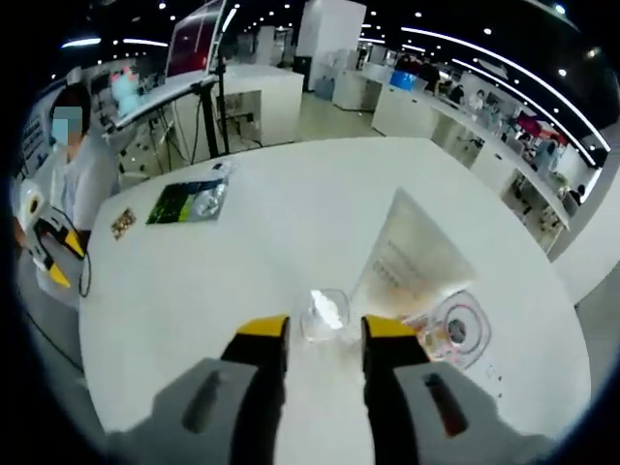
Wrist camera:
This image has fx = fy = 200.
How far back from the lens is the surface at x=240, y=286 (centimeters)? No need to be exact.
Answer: The surface at x=240, y=286 sits about 24 centimeters away.
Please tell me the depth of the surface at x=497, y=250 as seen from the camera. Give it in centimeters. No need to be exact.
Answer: Its depth is about 35 centimeters.
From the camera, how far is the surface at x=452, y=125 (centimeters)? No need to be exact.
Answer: Depth: 217 centimeters.
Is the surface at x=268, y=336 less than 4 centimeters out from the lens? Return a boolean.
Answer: false
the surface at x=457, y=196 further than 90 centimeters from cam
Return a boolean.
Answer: false
